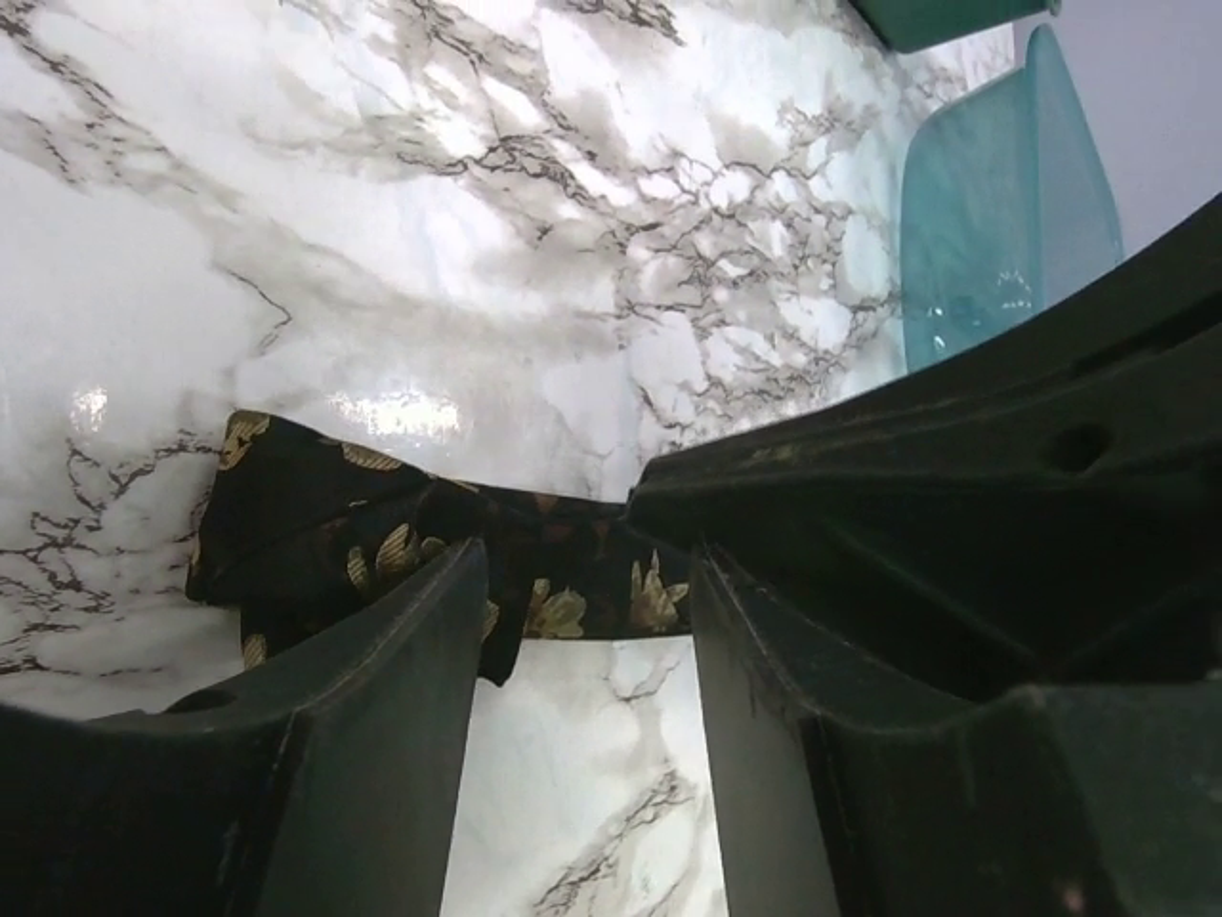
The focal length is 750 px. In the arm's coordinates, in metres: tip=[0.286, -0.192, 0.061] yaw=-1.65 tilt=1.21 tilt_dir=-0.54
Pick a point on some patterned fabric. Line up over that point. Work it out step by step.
Patterned fabric: at (316, 524)
Going straight down, the gripper lands at: (433, 560)
Offset right in the image ≈ -0.046 m
Offset up in the image ≈ 0.006 m
Image right, in the arm's axes = (cos(yaw), sin(yaw)) = (cos(-1.65), sin(-1.65)) = (-0.079, -0.997)
Image up, in the arm's axes = (-sin(yaw), cos(yaw)) = (0.997, -0.079)
Move = offset right × image right + offset up × image up = -0.046 × (-0.079, -0.997) + 0.006 × (0.997, -0.079) = (0.010, 0.045) m
Goal = tip + move = (0.286, -0.192) + (0.010, 0.045) = (0.296, -0.147) m
Distance to move = √(0.010² + 0.045²) = 0.046 m
Lined up already (within 0.02 m)? 0.046 ≥ 0.02, so no
